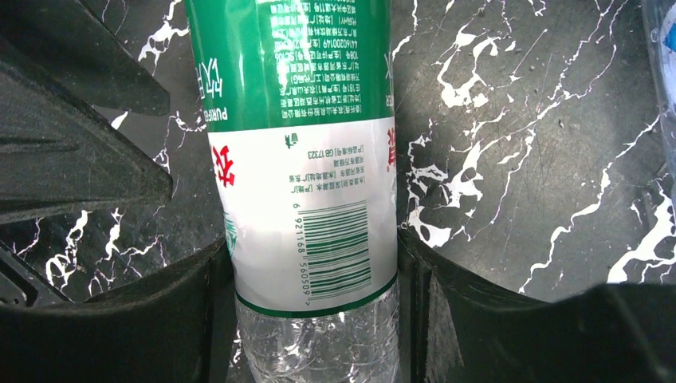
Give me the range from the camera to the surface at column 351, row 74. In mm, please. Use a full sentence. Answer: From where the picture was taken, the surface at column 351, row 74 is about 93 mm away.
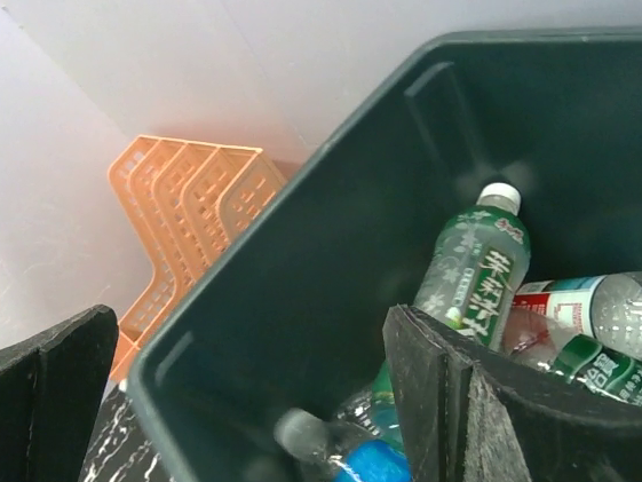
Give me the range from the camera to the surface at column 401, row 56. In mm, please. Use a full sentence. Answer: From where the picture was taken, the surface at column 401, row 56 is about 391 mm away.
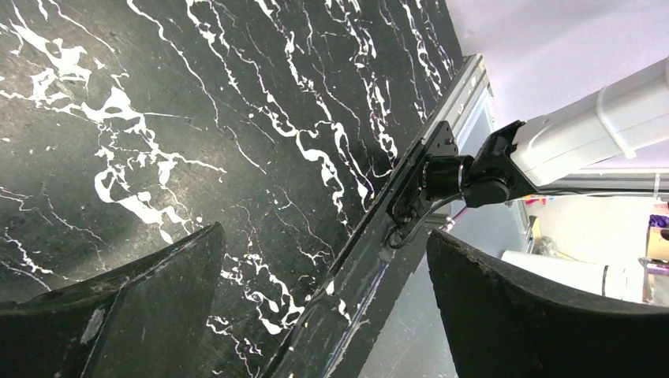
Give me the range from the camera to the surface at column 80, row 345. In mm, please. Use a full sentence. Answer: From where the picture was taken, the surface at column 80, row 345 is about 65 mm away.
